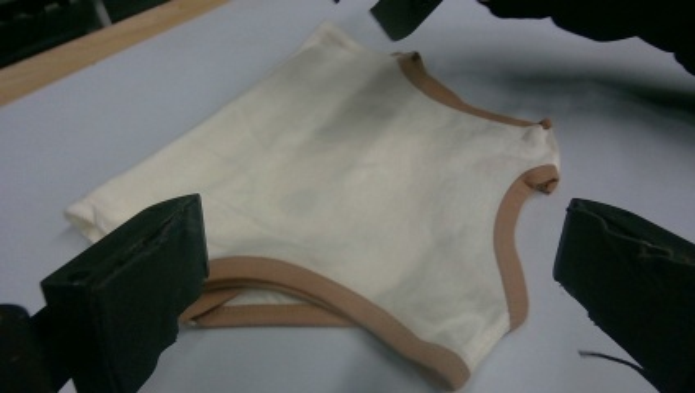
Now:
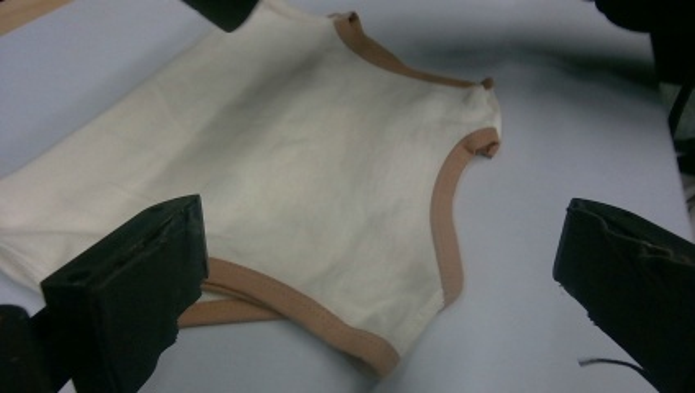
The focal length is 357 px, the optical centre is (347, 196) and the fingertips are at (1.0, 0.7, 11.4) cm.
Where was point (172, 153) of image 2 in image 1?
[253, 167]
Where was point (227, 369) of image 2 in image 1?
[303, 369]
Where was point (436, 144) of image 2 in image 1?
[498, 177]
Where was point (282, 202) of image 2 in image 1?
[355, 219]
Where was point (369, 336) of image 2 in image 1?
[440, 350]
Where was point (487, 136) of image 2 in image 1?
[547, 173]
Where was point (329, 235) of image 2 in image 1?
[399, 253]
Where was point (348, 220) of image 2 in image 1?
[416, 240]
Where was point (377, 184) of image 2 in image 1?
[443, 209]
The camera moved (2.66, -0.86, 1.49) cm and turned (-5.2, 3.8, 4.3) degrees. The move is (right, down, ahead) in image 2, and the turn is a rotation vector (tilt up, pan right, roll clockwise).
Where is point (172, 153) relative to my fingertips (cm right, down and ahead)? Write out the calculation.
In image 1: (253, 167)
Lens distortion: small
With the camera's turn undone = (253, 167) rotated by (5.2, -3.8, -4.3) degrees = (223, 141)
Parallax in x = 223 - 172 = 51 px
Pixels from centre = 223 - 347 = -124 px
Depth = (focal length * move right - pixels from centre * move ahead) / parallax = (357 * 2.66 - (-124) * 1.49) / 51 = (949.62 - (-184.76)) / 51 = 1134.38 / 51 = 22.2 cm
Right of the camera = (x - centre x) * depth / focal length = (172 - 347) * 22.2 / 357 = -10.9 cm
Down from the camera = (y - centre y) * depth / focal length = (153 - 196) * 22.2 / 357 = -2.7 cm
Offset = (right, down, depth) - fingertips = (-10.9, -2.7, 22.2) - (1.0, 0.7, 11.4) = (-11.9, -3.4, 10.8) cm
Is that point where the fingertips would close? no
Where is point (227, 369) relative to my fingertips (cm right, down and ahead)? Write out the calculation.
In image 1: (303, 369)
Lens distortion: small
With the camera's turn undone = (303, 369) rotated by (5.2, -3.8, -4.3) degrees = (293, 335)
Parallax in x = 293 - 227 = 66 px
Pixels from centre = 293 - 347 = -54 px
Depth = (focal length * move right - pixels from centre * move ahead) / parallax = (357 * 2.66 - (-54) * 1.49) / 66 = (949.62 - (-80.46)) / 66 = 1030.08 / 66 = 15.6 cm
Right of the camera = (x - centre x) * depth / focal length = (227 - 347) * 15.6 / 357 = -5.2 cm
Down from the camera = (y - centre y) * depth / focal length = (369 - 196) * 15.6 / 357 = 7.6 cm
Offset = (right, down, depth) - fingertips = (-5.2, 7.6, 15.6) - (1.0, 0.7, 11.4) = (-6.2, 6.9, 4.2) cm
Is that point where the fingertips would close? no
